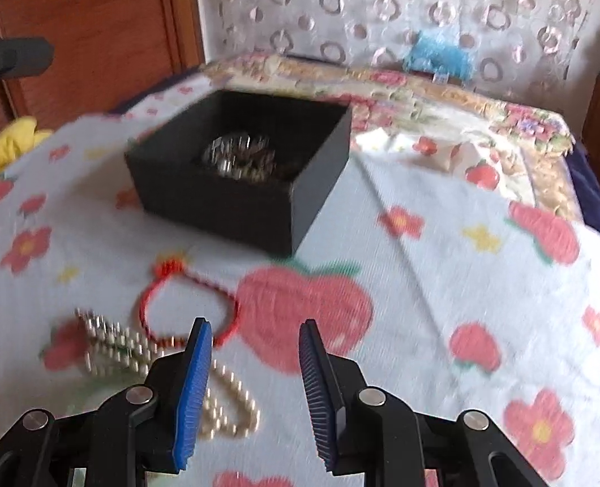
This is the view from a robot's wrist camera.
**Question:** Please tell me the depth of pixel (414, 34) as seen from the camera. Answer in centimetres. Tell me briefly.
**Answer:** The photo places pixel (414, 34) at a depth of 163.5 cm.

**Question:** Can you tell if pixel (343, 319) is more than 40 cm away from the camera? (yes/no)
**Answer:** No.

**Question:** Depth of pixel (360, 120) from the viewer (centimetres)? Tell me briefly.
**Answer:** The depth at pixel (360, 120) is 98.1 cm.

**Question:** Does pixel (86, 330) sit beyond the 39 cm mark from the camera? (yes/no)
**Answer:** No.

**Question:** How far does the camera sit from pixel (175, 337) (centimetres)? Tell me briefly.
**Answer:** Measured from the camera, pixel (175, 337) is 17.7 cm away.

**Question:** Given pixel (227, 325) and pixel (146, 432), return the one farther from the camera. Use a full sentence.
**Answer:** In terms of distance to the camera, between pixel (227, 325) and pixel (146, 432) the larger belongs to pixel (227, 325).

